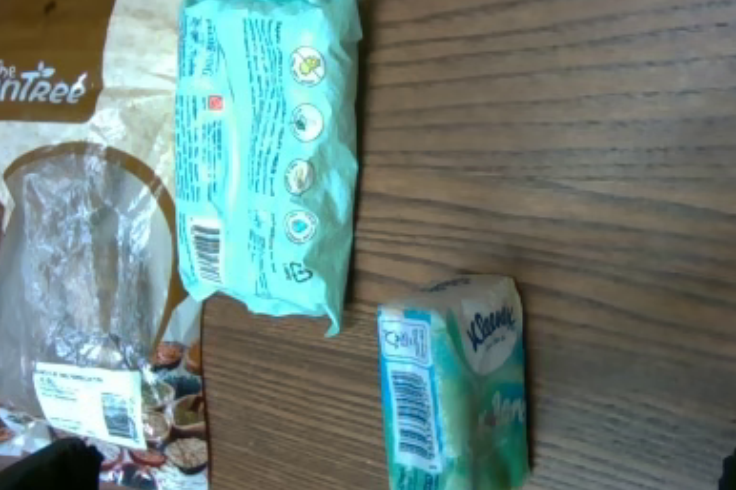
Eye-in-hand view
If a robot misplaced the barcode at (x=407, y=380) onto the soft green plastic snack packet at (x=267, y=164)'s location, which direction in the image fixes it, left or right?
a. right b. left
a. right
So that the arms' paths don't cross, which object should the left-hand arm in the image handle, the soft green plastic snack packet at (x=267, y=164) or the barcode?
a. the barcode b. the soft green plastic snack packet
b. the soft green plastic snack packet
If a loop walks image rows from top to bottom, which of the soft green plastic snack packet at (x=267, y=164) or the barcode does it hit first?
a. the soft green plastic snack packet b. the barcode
a. the soft green plastic snack packet
